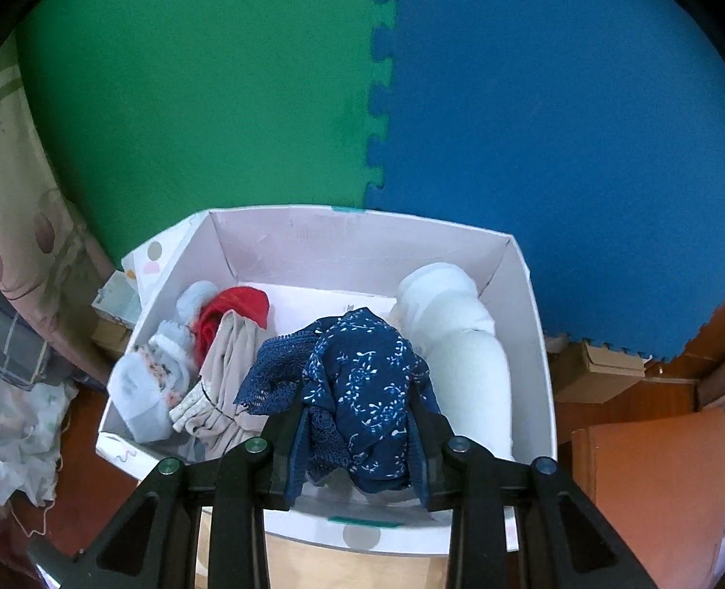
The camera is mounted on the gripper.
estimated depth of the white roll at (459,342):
162 millimeters
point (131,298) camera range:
549 millimeters
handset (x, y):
no handset visible
